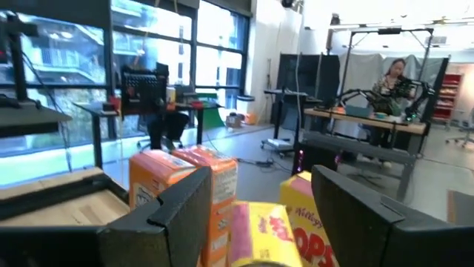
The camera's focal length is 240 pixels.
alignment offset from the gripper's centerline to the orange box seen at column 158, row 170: left by 3.4 inches and down by 2.1 inches
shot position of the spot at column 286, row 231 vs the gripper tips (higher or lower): lower
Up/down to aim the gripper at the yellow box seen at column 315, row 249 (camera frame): down
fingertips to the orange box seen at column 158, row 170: 5.6 inches
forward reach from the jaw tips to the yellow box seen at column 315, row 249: 2.3 inches
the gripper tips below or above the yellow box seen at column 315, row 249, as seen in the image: above
